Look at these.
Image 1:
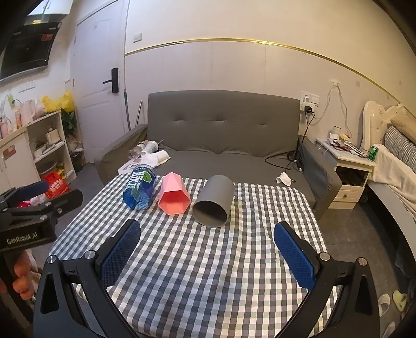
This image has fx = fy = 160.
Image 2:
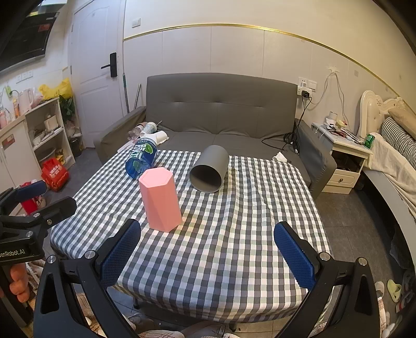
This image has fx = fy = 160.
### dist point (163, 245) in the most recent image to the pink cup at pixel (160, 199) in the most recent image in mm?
I get 79 mm.

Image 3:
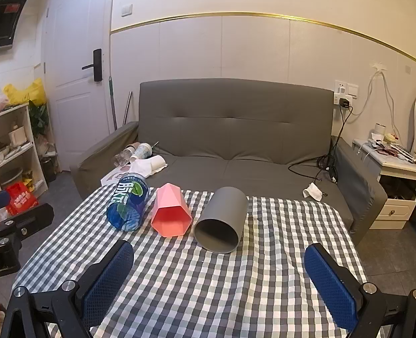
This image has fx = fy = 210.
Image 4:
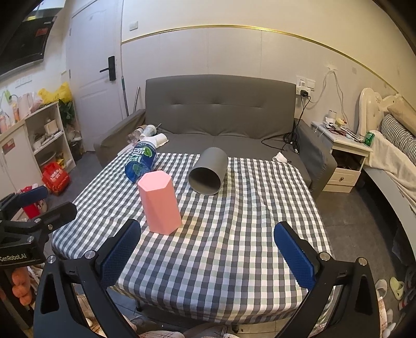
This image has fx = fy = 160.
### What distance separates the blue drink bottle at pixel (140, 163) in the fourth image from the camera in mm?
338 mm or so.

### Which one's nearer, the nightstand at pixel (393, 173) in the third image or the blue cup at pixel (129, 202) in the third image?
It looks like the blue cup is nearer.

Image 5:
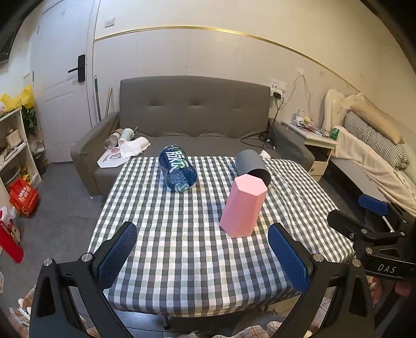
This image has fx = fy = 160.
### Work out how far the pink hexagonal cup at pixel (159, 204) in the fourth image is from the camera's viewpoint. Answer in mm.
About 225 mm from the camera.

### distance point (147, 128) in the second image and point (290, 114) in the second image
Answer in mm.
Close to 1049 mm.

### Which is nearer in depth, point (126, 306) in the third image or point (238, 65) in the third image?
That's point (126, 306) in the third image.

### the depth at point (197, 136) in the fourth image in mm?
1132 mm from the camera.

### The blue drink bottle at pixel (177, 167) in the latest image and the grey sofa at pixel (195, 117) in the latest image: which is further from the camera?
The grey sofa is further away.

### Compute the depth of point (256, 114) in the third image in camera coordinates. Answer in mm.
That's 1078 mm.

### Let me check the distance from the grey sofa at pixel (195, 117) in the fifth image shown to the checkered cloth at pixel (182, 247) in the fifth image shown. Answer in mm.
That's roughly 1027 mm.

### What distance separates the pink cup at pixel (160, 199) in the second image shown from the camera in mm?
The depth is 224 mm.

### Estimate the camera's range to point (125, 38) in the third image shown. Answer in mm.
Roughly 1137 mm from the viewpoint.

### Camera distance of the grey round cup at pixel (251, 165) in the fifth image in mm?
About 339 mm from the camera.

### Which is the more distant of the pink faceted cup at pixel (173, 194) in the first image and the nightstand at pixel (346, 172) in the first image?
The more distant is the nightstand.

